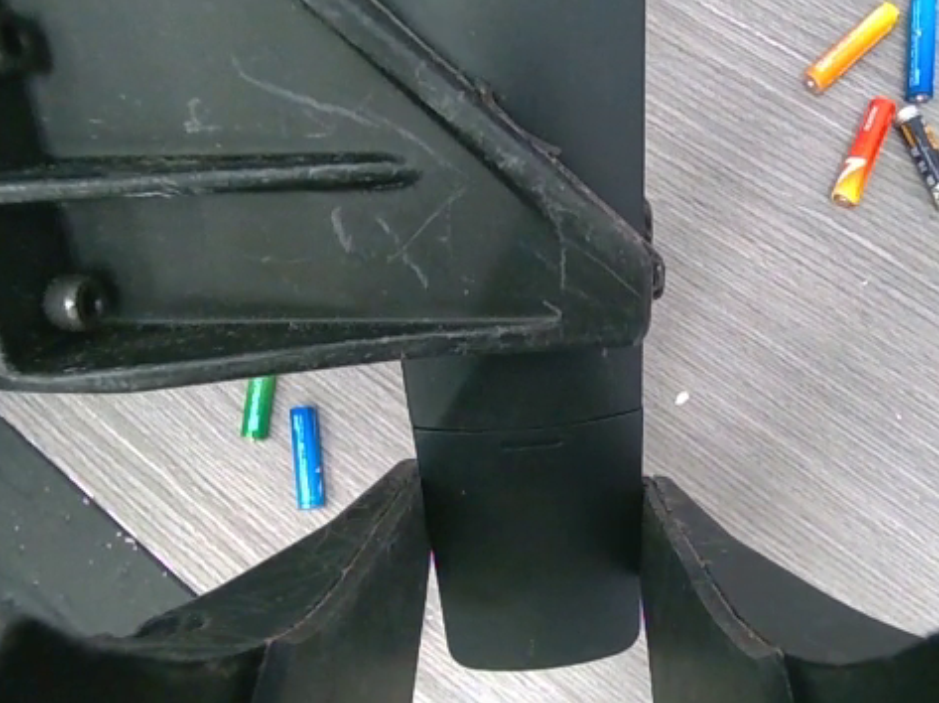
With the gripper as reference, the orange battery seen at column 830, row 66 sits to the right.
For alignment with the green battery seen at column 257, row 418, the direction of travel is left.
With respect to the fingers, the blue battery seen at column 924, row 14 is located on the right.
